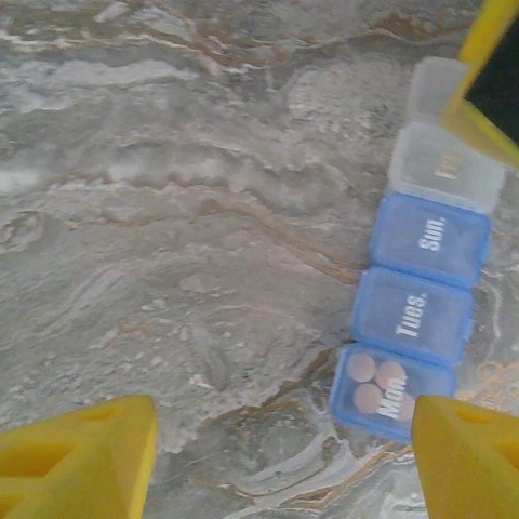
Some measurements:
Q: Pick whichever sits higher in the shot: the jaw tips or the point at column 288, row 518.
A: the jaw tips
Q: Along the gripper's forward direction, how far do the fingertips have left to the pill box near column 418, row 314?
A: roughly 5.7 cm
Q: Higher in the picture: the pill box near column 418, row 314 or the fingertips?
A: the pill box near column 418, row 314
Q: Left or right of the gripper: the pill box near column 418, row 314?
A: right
